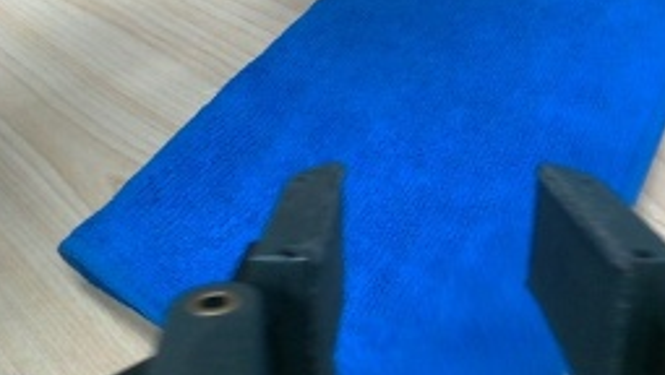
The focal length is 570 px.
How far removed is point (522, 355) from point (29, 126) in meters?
0.216

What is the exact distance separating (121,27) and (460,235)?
0.649ft

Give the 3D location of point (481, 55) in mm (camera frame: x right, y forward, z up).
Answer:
(60, 222, 53)

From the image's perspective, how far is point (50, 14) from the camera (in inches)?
11.76

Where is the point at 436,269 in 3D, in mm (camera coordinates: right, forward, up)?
(32, 173, -25)

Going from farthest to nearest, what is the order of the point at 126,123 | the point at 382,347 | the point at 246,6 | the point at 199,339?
the point at 246,6, the point at 126,123, the point at 382,347, the point at 199,339

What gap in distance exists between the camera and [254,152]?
8.42 inches

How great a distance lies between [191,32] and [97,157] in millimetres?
76

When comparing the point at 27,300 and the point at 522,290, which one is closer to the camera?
the point at 522,290

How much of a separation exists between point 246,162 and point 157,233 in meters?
0.039

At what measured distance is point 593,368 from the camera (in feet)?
0.246

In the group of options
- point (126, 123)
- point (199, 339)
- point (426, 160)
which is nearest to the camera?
point (199, 339)

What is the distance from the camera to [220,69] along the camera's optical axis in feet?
0.820

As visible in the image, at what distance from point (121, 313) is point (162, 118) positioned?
0.085 metres

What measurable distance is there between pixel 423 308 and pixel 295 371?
96 mm

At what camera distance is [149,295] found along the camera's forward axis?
0.186 m

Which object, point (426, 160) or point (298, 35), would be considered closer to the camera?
point (426, 160)

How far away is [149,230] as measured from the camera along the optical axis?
0.202 metres

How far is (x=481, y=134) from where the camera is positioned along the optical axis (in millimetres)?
199

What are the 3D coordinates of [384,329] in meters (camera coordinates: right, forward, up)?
(0.016, 0.165, -0.041)

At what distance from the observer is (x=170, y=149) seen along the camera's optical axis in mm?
222

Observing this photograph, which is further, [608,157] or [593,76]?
[593,76]

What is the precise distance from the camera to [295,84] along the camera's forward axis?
231 millimetres
